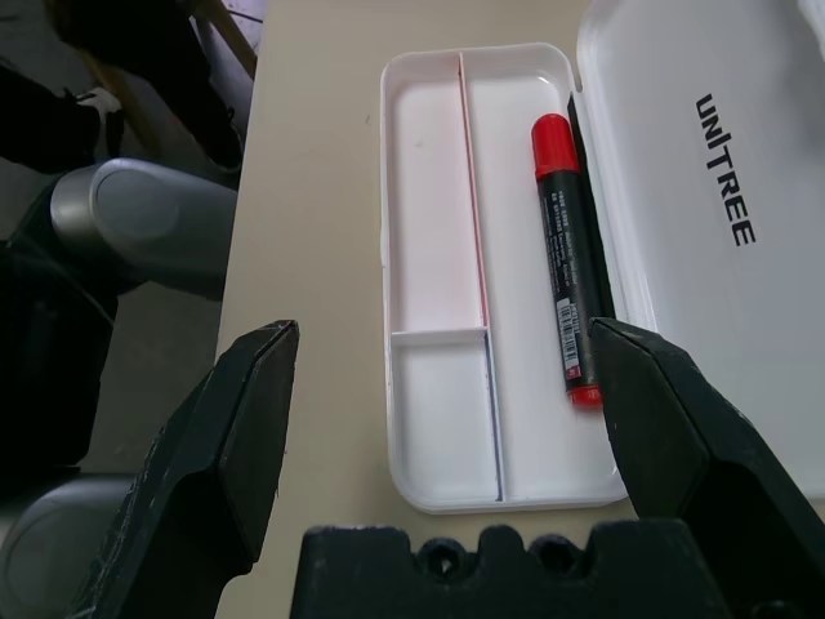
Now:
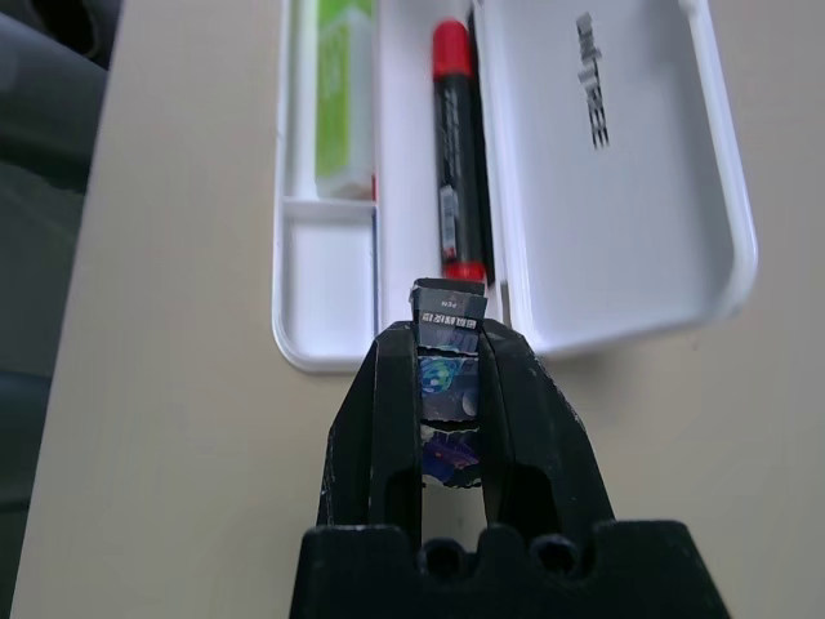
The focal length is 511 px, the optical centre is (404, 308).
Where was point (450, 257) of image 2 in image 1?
[574, 377]
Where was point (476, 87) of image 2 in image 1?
[585, 183]
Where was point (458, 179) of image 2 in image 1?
[575, 288]
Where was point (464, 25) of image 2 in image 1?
[566, 117]
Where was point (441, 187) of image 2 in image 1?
[557, 298]
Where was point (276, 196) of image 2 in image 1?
[385, 332]
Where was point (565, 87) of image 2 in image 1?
[693, 176]
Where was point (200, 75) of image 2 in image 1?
[310, 215]
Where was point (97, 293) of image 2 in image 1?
hidden
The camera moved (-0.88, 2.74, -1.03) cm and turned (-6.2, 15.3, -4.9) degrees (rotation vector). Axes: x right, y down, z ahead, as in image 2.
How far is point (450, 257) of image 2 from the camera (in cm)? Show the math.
Same point in image 1: (574, 377)
Lens distortion: small
With the camera's turn undone = (574, 377) rotated by (6.2, -15.3, 4.9) degrees = (427, 327)
Disparity in y = 327 - 257 = 70 px
Pixels from centre = 327 - 308 = 19 px
Depth = (focal length * move down - pixels from centre * move ahead) / disparity = (511 * 2.74 - 19 * (-1.03)) / 70 = (1400.14 - (-19.57)) / 70 = 1419.71 / 70 = 20.3 cm
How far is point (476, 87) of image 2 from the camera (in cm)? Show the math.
Same point in image 1: (585, 183)
Lens distortion: small
With the camera's turn undone = (585, 183) rotated by (6.2, -15.3, 4.9) degrees = (457, 142)
Disparity in y = 142 - 87 = 55 px
Pixels from centre = 142 - 308 = -166 px
Depth = (focal length * move down - pixels from centre * move ahead) / disparity = (511 * 2.74 - (-166) * (-1.03)) / 55 = (1400.14 - 170.98) / 55 = 1229.16 / 55 = 22.3 cm
